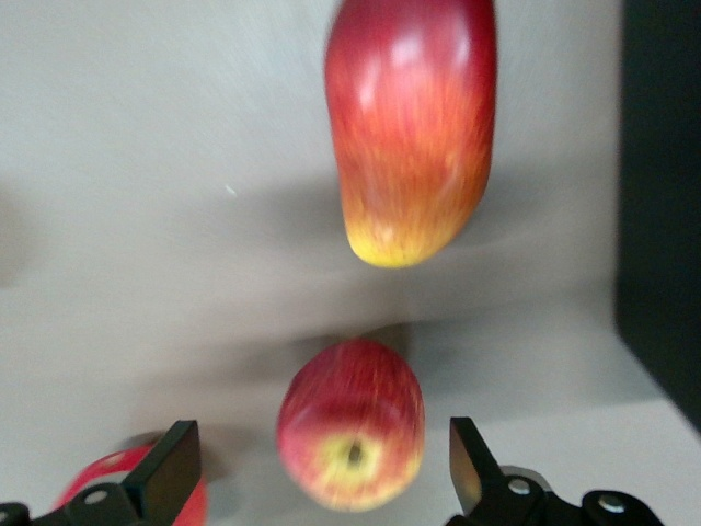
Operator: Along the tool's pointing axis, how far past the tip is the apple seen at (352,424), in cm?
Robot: 1 centimetre
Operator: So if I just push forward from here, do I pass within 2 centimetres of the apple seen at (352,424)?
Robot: yes
